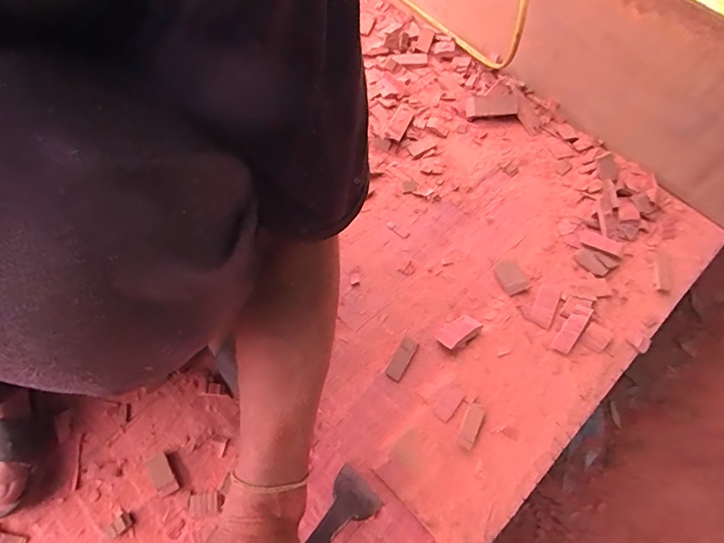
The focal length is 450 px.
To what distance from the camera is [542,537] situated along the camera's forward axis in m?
1.318

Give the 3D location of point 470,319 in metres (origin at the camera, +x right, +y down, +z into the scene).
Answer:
(0.127, 0.058, 0.542)

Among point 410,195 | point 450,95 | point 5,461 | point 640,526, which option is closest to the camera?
point 5,461

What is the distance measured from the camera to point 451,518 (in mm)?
443

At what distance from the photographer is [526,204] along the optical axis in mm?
634

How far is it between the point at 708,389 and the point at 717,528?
447mm

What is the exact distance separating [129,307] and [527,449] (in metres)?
0.460

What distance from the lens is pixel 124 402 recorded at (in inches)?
18.77

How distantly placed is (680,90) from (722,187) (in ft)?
0.473

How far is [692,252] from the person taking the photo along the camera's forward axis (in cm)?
61.0

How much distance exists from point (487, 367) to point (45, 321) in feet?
1.535

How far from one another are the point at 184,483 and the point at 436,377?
28.8cm

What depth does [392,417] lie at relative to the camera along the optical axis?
48.8 centimetres

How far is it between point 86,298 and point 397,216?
0.511m

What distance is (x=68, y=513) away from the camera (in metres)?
0.433

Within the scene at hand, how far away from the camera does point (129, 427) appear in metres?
0.468

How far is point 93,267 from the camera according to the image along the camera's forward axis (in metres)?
0.120

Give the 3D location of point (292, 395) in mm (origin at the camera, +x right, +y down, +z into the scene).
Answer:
(-48, 85, 305)

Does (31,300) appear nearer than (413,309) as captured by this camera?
Yes

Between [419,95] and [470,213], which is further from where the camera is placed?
[419,95]

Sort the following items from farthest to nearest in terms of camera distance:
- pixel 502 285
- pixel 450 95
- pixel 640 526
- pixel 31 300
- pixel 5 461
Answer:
pixel 640 526
pixel 450 95
pixel 502 285
pixel 5 461
pixel 31 300

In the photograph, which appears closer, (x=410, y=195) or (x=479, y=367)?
(x=479, y=367)

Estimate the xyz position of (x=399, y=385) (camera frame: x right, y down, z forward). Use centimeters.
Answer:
(4.1, 12.8, 50.6)
